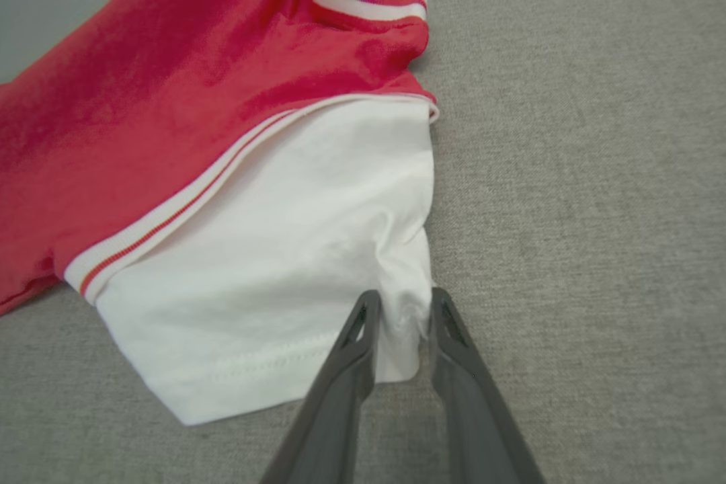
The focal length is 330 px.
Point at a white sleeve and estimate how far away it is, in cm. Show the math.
Pixel: (271, 268)
Endpoints: (94, 301), (424, 230)
Size in pixels = √((424 − 94)² + (301 − 230)²) = 338 px
Physical size ≈ 11.2 cm
Depth = focal length × physical size ÷ size in pixels = 330 × 11.2 ÷ 338 = 10.9 cm
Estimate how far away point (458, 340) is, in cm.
7.6
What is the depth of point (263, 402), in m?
0.097
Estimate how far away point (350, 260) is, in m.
0.097
